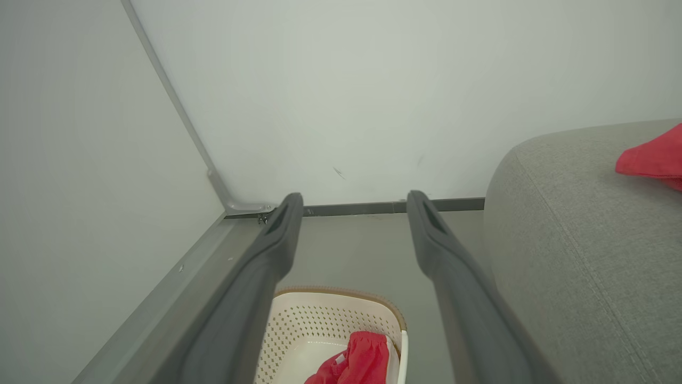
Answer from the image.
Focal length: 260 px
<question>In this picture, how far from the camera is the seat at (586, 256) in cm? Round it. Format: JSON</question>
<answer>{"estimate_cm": 26}</answer>
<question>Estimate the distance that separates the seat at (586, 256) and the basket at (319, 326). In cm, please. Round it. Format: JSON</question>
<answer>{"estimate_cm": 50}</answer>
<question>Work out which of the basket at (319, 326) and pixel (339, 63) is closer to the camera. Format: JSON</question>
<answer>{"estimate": "basket at (319, 326)"}</answer>
